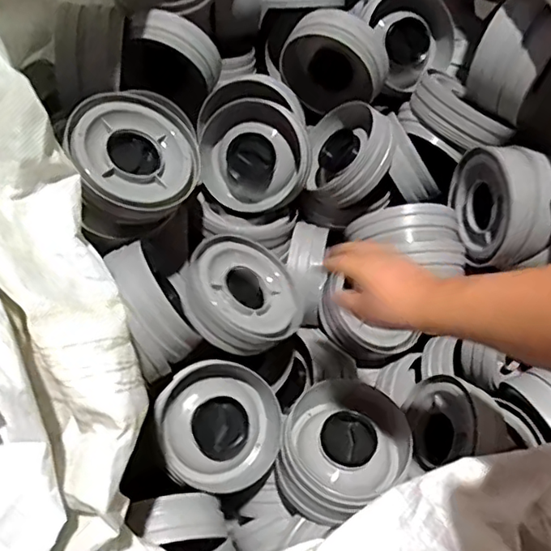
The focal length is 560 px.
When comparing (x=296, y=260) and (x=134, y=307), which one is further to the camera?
(x=296, y=260)

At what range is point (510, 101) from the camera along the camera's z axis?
778 mm

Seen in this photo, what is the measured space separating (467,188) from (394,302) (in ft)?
1.181

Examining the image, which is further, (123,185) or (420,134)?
(420,134)

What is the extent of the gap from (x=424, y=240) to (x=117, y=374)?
0.461 metres

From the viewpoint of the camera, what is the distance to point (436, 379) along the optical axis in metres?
0.737

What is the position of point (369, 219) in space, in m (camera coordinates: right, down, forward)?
(0.129, -0.077, 0.766)

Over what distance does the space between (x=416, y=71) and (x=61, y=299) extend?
69.8 cm

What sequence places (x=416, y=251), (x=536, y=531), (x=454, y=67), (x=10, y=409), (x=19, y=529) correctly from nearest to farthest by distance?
(x=10, y=409), (x=19, y=529), (x=536, y=531), (x=416, y=251), (x=454, y=67)

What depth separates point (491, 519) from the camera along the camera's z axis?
58.3 cm

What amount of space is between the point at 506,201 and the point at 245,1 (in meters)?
0.547

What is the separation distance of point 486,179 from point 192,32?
0.464 m

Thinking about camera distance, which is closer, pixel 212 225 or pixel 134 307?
pixel 134 307

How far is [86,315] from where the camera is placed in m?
0.447

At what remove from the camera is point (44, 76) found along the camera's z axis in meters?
0.839

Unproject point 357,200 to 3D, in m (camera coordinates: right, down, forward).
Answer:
(0.126, -0.115, 0.863)

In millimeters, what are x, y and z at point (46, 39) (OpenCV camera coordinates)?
(-322, -332, 790)

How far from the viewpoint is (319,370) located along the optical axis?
2.653 feet

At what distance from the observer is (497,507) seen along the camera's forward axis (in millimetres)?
591

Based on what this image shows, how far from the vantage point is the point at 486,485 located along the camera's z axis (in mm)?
589

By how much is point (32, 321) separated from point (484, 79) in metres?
0.691

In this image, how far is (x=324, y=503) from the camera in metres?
0.667

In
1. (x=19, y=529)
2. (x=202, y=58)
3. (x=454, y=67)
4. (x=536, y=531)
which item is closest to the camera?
(x=19, y=529)
